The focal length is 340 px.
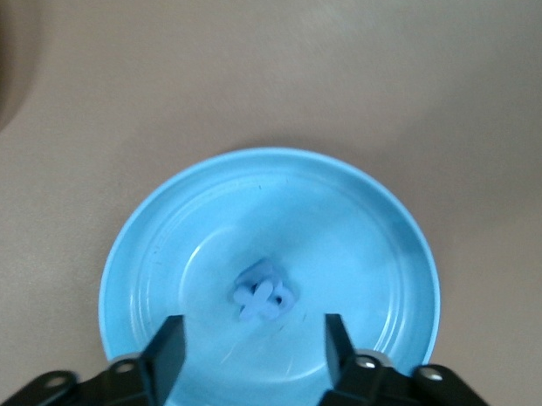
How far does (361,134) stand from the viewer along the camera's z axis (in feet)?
0.674

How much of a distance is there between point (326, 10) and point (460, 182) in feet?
0.435

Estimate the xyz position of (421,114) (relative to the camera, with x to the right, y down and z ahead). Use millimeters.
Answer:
(91, -54, 204)

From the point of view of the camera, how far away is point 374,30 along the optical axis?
0.194m

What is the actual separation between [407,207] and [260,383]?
0.150 metres

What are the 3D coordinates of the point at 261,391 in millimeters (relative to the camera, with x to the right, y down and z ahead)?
(-6, 126, 223)

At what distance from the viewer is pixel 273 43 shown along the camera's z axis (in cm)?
19.5

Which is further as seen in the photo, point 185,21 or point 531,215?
point 531,215

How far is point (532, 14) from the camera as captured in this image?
0.636ft

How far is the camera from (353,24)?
7.62 inches

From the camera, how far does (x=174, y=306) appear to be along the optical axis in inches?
8.27

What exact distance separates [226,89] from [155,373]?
15.1cm

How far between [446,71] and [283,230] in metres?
0.136

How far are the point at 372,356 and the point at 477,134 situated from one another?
163mm

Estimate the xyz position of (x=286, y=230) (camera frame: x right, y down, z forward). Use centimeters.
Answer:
(1.0, 1.7, 20.5)

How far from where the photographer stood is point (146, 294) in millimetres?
203

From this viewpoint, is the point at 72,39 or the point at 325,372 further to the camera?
the point at 325,372

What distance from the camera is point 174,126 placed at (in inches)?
7.97

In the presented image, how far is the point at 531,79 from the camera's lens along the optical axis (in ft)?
0.658

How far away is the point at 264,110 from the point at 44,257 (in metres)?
0.166
